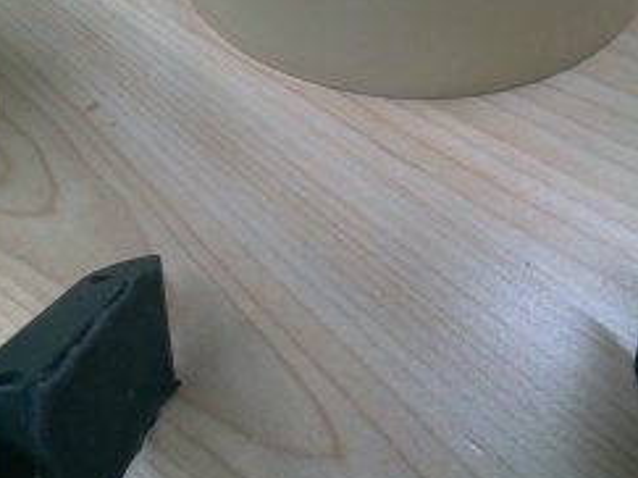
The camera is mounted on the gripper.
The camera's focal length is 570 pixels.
**Question:** Which one's further back, the surface at (x=416, y=413) or the surface at (x=43, y=177)?
[A] the surface at (x=416, y=413) [B] the surface at (x=43, y=177)
**Answer:** B

**Question:** Can you tell me which is farther away, the surface at (x=101, y=130) or the surface at (x=229, y=471)?
[A] the surface at (x=101, y=130) [B] the surface at (x=229, y=471)
**Answer:** A

**Question:** Tell me how far into the scene the surface at (x=64, y=269) sits, measured from the camera.
[A] 0.11 m [B] 0.23 m [C] 0.46 m
**Answer:** A

**Question:** I'd like to know the distance between the surface at (x=64, y=269) and the surface at (x=405, y=3).
[A] 0.03 m [B] 0.08 m [C] 0.05 m [D] 0.02 m
**Answer:** B

**Question:** what depth is the surface at (x=124, y=198) at
[A] 0.24 m [B] 0.06 m [C] 0.12 m
**Answer:** C

**Question:** What's the distance from my viewpoint to the surface at (x=405, y=3)?
[A] 0.11 m [B] 0.05 m
**Answer:** A

